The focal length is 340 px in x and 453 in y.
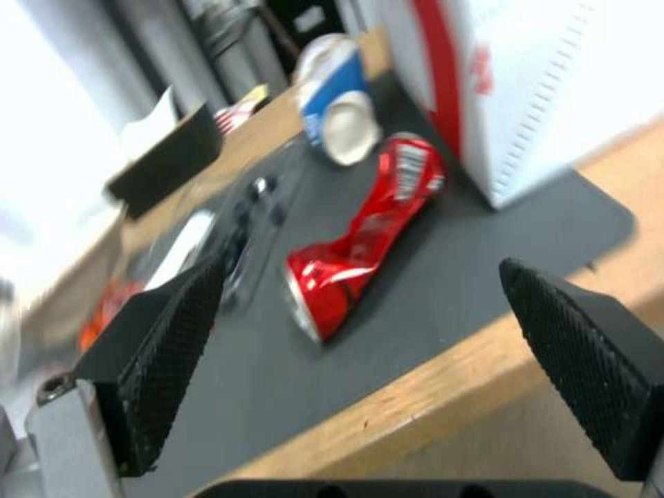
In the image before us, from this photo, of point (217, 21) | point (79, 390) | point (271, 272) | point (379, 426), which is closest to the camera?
point (79, 390)

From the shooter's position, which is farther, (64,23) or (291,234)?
(64,23)

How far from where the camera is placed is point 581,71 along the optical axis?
0.628 ft

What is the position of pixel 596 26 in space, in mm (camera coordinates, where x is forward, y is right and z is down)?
(180, 142, -91)

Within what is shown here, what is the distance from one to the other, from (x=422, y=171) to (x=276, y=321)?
0.501 feet

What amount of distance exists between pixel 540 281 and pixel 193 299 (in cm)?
10.2

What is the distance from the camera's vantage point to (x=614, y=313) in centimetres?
8.3

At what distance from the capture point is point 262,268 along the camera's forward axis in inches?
13.68

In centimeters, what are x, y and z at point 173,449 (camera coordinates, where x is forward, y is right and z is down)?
(26.0, -12.5, 11.7)

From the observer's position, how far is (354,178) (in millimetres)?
368

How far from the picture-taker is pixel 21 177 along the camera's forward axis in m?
0.758

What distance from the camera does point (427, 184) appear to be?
24.3 cm

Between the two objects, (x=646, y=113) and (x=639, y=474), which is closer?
(x=639, y=474)

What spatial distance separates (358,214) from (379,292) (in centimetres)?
5.2

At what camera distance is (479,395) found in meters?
0.177

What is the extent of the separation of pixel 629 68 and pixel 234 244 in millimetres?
350

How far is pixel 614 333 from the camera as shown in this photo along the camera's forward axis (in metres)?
0.078

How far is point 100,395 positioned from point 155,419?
0.049 feet

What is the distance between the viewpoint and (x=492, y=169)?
0.221 meters

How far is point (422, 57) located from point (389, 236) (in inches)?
4.52

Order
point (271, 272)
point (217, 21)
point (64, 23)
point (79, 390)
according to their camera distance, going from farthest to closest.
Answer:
1. point (217, 21)
2. point (64, 23)
3. point (271, 272)
4. point (79, 390)

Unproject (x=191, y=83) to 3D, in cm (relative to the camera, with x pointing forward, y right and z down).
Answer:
(109.1, -46.9, -40.8)
